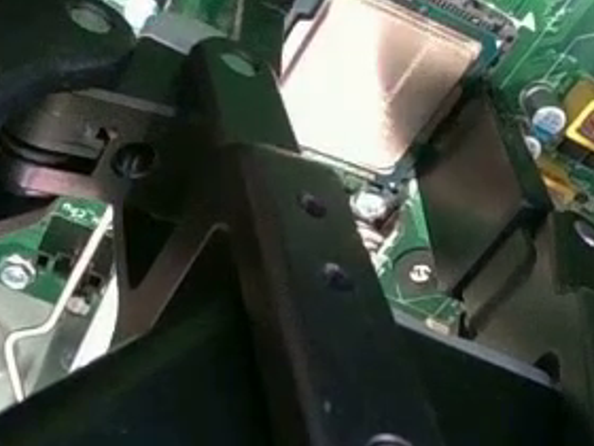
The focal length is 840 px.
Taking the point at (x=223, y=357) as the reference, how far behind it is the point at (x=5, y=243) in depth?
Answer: 10.8 cm
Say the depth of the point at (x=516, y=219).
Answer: 12.4 cm
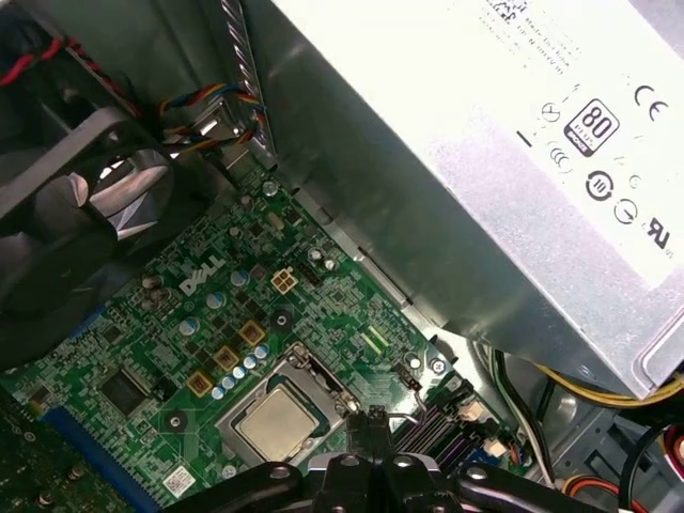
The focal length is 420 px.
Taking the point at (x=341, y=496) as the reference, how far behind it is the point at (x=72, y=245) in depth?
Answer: 3.0 cm
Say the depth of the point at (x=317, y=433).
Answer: 22.0 cm
